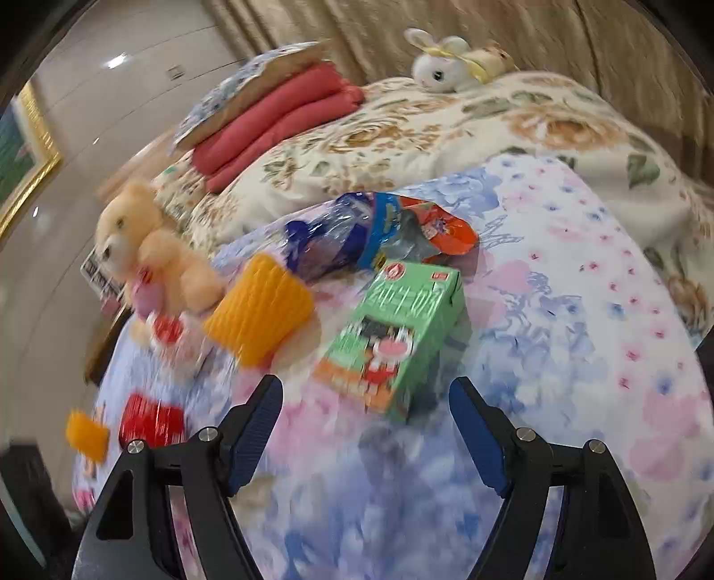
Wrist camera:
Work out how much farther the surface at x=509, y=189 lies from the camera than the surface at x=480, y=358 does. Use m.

~0.075 m

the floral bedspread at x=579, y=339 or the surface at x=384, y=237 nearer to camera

the floral bedspread at x=579, y=339

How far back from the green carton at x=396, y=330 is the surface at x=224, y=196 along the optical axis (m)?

~0.525 m

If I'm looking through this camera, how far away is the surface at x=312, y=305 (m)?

~0.206 m

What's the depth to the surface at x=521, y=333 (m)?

~0.133 m

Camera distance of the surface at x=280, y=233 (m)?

~0.347 m

